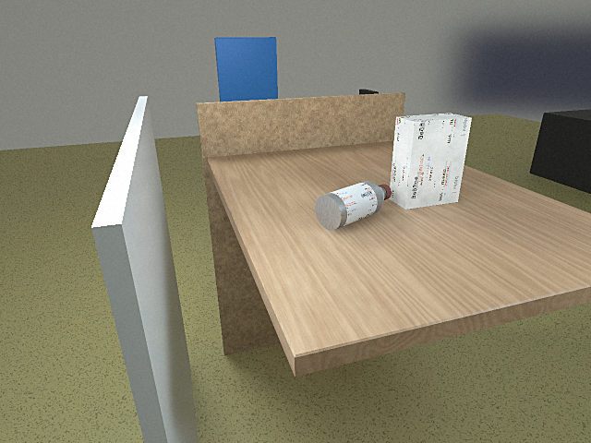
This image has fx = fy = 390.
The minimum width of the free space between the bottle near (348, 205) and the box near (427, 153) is 1 in.
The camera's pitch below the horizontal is 24 deg.
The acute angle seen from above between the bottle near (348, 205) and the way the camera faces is 50 deg.
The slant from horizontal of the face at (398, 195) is 90 deg.
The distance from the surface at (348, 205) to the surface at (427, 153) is 8 in.
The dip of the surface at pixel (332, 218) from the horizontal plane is 90 deg.
